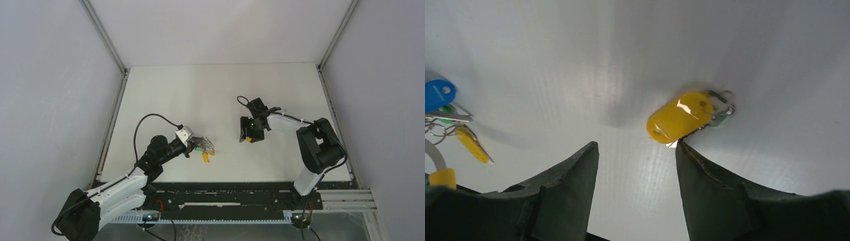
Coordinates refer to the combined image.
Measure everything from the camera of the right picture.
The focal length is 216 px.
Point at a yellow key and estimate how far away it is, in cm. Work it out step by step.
Position in the image: (472, 145)
Edges: (458, 127), (489, 162)
Apparent size = √((489 − 458)² + (162 − 127)²) = 47 px
True size ≈ 5.1 cm
Distance = focal length × true size ÷ apparent size = 216 × 5.1 ÷ 47 = 23.4 cm
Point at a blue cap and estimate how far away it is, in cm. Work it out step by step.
Position in the image: (437, 94)
Edges: (441, 79), (441, 107)
Apparent size = 107 − 79 = 28 px
True size ≈ 2.4 cm
Distance = focal length × true size ÷ apparent size = 216 × 2.4 ÷ 28 = 18.5 cm
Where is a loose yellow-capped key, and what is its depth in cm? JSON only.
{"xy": [680, 116], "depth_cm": 12.8}
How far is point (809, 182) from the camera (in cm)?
13.5
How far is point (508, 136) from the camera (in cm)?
20.6
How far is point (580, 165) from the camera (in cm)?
10.1
